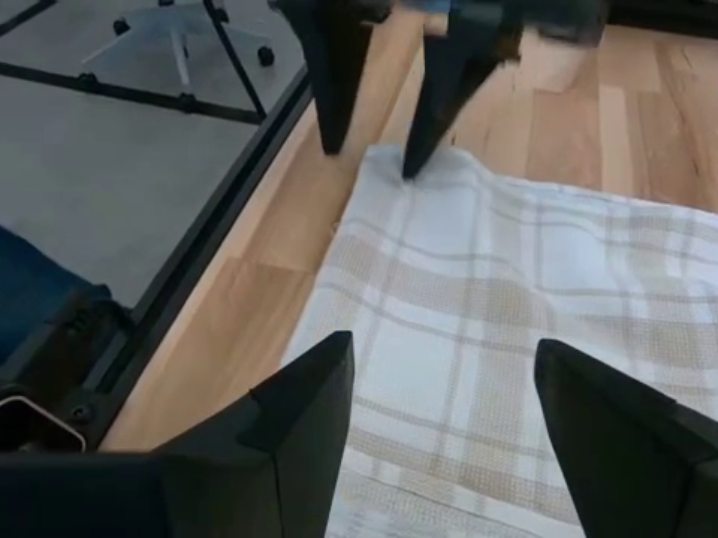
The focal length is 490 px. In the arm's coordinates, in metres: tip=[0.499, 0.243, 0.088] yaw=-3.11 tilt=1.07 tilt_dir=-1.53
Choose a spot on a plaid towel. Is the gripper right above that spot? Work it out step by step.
Plaid towel: at (579, 329)
Where the gripper would land: (432, 476)
Error right in the picture ≈ 0.067 m
Error up in the picture ≈ 0.062 m
Picture right, in the arm's axes = (cos(yaw), sin(yaw)) = (cos(-3.11), sin(-3.11)) = (-1.000, -0.032)
Picture up, in the arm's axes = (-sin(yaw), cos(yaw)) = (0.032, -1.000)
Move = error right × picture right + error up × picture up = 0.067 × (-1.000, -0.032) + 0.062 × (0.032, -1.000) = (-0.065, -0.064) m
New position = tip + move = (0.499, 0.243) + (-0.065, -0.064) = (0.434, 0.179) m
Length of the move = √((-0.065)² + (-0.064)²) = 0.091 m
Lined up (within 0.02 m)? 0.091 ≥ 0.02, so no
